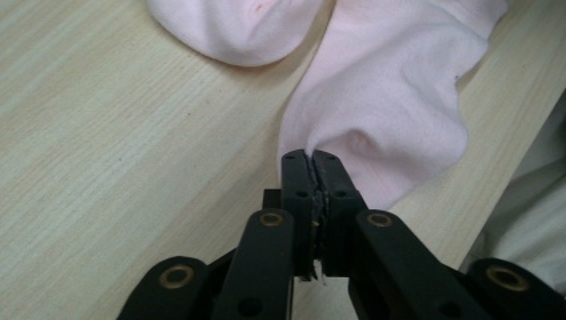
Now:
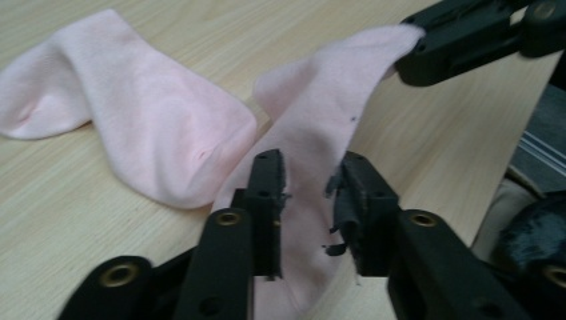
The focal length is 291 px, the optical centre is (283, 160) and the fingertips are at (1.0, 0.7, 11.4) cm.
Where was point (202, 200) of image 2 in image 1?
[266, 57]
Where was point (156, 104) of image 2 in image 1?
out of view
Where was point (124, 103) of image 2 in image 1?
out of view
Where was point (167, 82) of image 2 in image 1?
out of view
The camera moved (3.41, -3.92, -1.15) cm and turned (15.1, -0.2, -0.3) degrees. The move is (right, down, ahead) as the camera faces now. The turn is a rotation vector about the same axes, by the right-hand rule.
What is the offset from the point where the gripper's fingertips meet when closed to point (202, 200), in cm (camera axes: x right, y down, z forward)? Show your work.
Match in image 1: (266, 57)
Lens distortion: small
With the camera's turn undone = (266, 57) rotated by (-15.1, 0.2, 0.3) degrees = (268, 138)
Parallax in x = 268 - 202 = 66 px
Pixels from centre = 268 - 283 = -15 px
Depth = (focal length · move right - pixels from centre · move ahead) / parallax = (291 · 3.41 - (-15) · (-1.15)) / 66 = (992.31 - 17.25) / 66 = 975.06 / 66 = 14.8 cm
Right of the camera = (x - centre x) · depth / focal length = (202 - 283) · 14.8 / 291 = -4.1 cm
Down from the camera = (y - centre y) · depth / focal length = (200 - 160) · 14.8 / 291 = 2.0 cm
From the fingertips = (right, down, depth) - fingertips = (-4.1, 2.0, 14.8) - (1.0, 0.7, 11.4) = (-5.1, 1.3, 3.4) cm
Would the fingertips close on that exact spot? no
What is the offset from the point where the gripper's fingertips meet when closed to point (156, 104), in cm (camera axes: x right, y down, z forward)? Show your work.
Match in image 1: out of view, so can't triangulate
Depth ≈ 17.2 cm
Right of the camera = (x - centre x) · depth / focal length = (156 - 283) · 17.2 / 291 = -7.5 cm
Down from the camera = (y - centre y) · depth / focal length = (104 - 160) · 17.2 / 291 = -3.3 cm
From the fingertips = (right, down, depth) - fingertips = (-7.5, -3.3, 17.2) - (1.0, 0.7, 11.4) = (-8.5, -4.0, 5.8) cm
Would the fingertips close on that exact spot? no
